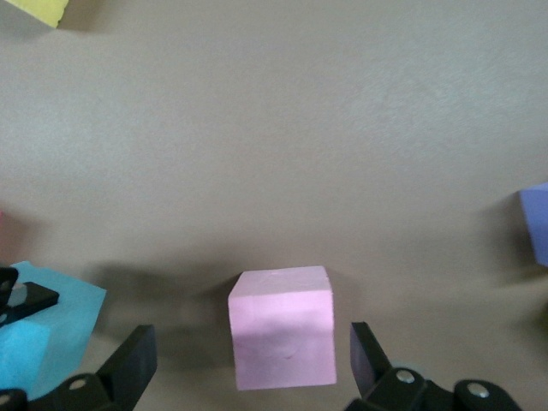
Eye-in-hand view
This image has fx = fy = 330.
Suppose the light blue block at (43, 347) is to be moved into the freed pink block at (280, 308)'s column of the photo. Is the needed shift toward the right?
Yes
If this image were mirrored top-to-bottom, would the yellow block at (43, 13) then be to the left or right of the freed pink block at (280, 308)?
Left
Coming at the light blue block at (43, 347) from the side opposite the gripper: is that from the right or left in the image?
Left
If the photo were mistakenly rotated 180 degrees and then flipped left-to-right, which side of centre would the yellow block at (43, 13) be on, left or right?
Left
